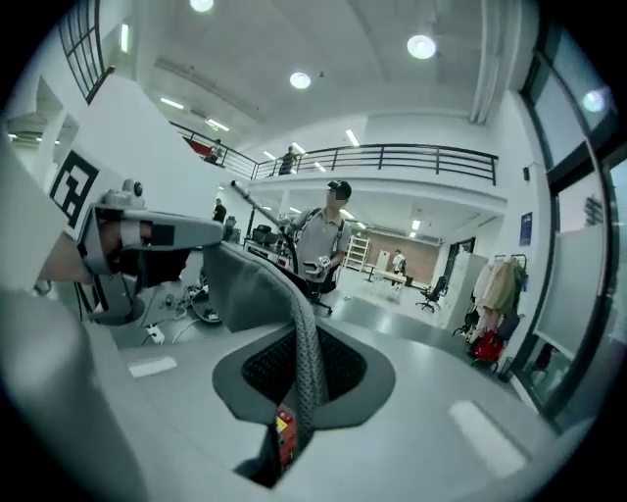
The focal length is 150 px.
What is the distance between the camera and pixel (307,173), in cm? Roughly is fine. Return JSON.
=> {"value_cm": 371}
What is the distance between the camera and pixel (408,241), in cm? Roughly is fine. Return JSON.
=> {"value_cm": 576}
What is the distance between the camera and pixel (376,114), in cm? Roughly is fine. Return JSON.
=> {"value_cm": 300}
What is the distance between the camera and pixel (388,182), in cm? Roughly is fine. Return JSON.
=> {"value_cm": 265}
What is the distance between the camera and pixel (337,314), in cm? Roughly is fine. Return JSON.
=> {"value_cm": 212}
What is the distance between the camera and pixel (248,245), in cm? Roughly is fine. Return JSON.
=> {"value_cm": 245}
